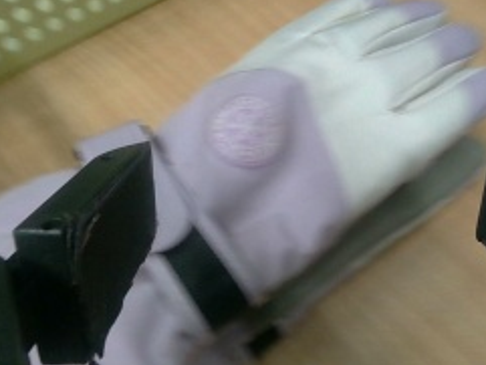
Seen from behind a backlit sign showing this photo, does the round embossed lilac badge appear to the left or right of the glove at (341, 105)?
right

From the viewpoint of someone looking back toward the camera, is the round embossed lilac badge left of the glove?
no

